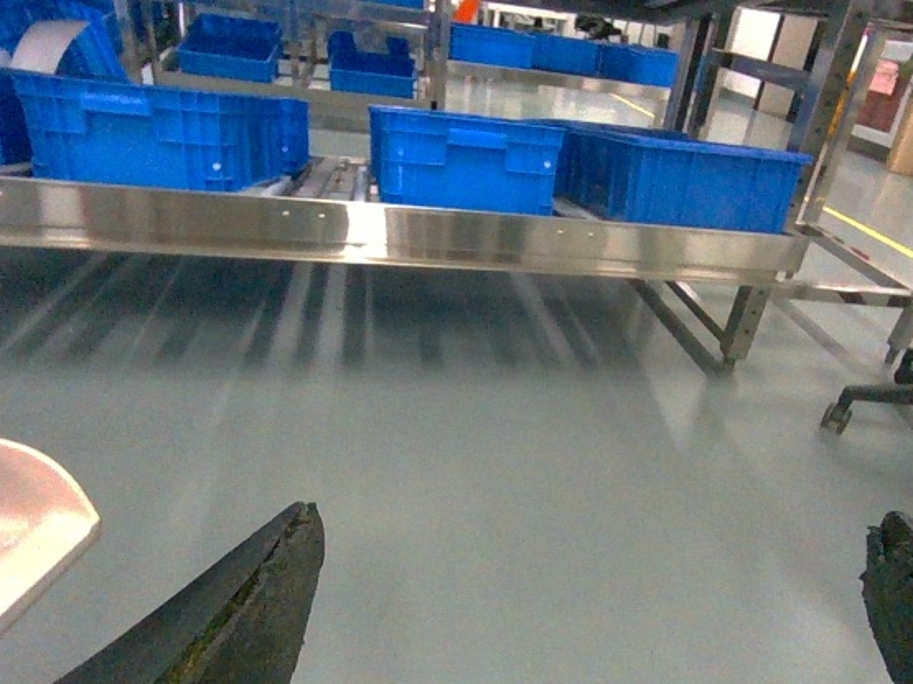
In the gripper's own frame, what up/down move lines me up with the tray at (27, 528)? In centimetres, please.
8.2 cm down
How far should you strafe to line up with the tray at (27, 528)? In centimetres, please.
18.1 cm left
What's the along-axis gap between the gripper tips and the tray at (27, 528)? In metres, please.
about 0.100 m
